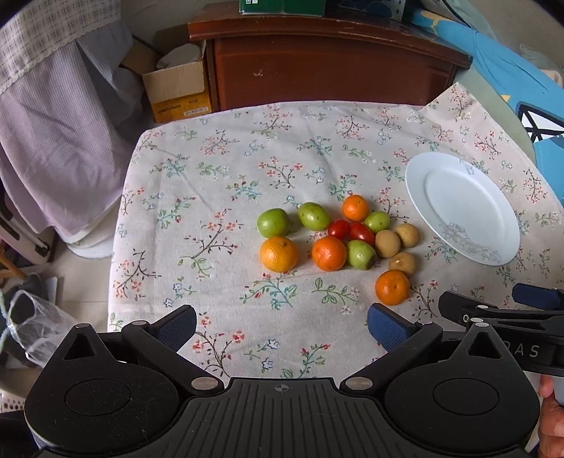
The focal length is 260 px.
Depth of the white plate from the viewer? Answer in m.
0.268
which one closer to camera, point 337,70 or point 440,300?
point 440,300
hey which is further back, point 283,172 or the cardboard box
cardboard box
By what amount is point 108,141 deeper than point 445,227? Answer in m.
0.124
